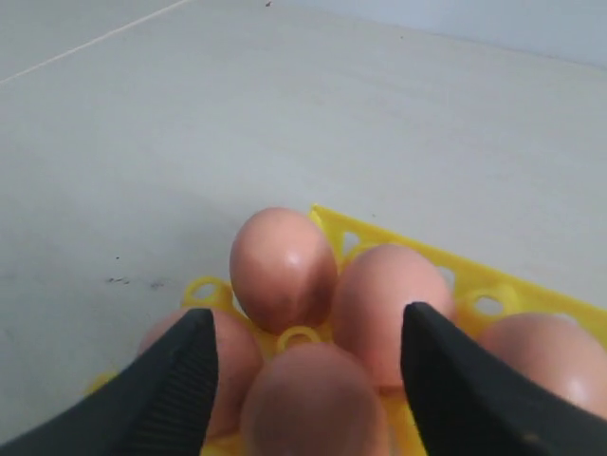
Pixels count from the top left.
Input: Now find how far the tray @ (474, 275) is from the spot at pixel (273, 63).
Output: ~313 mm
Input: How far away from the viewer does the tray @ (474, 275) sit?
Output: ~194 mm
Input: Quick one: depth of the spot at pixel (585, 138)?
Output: ~302 mm
